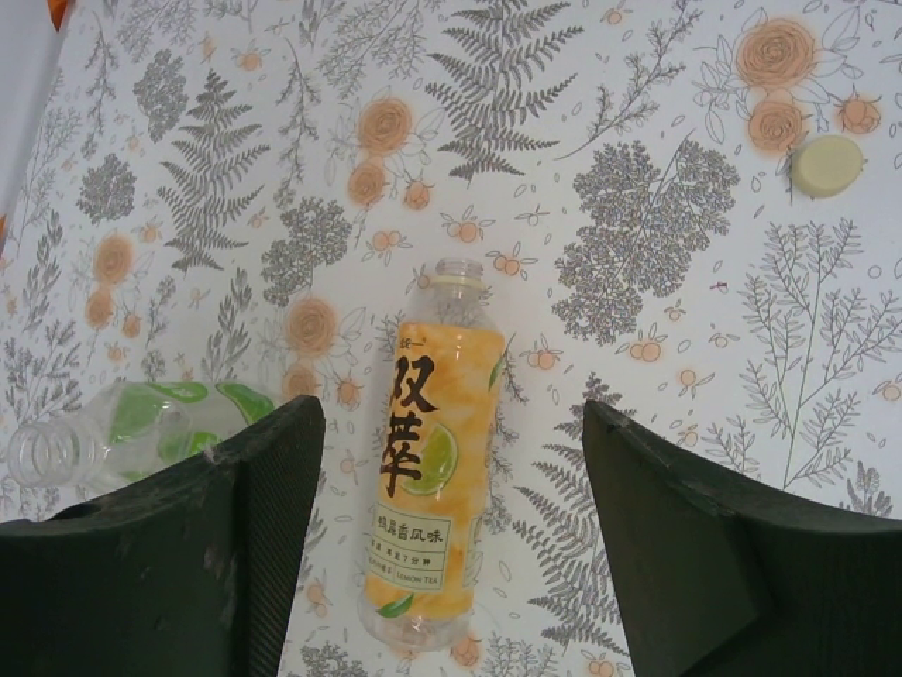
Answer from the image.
Question: If a reach ended at the slim bottle at <136, 429> instead of the pale yellow cap at <828, 165>, which way must the arm go to fix it, left or right?
Answer: Right.

Question: Turning the picture a quarter turn counterclockwise, is the pale yellow cap at <828, 165> then above or below the slim bottle at <136, 429>?
Answer: Above.

Question: If both sat the same distance from one lamp, which of the yellow-labelled bottle at <424, 557> or the pale yellow cap at <828, 165> would cast the smaller shadow?
Answer: The pale yellow cap.

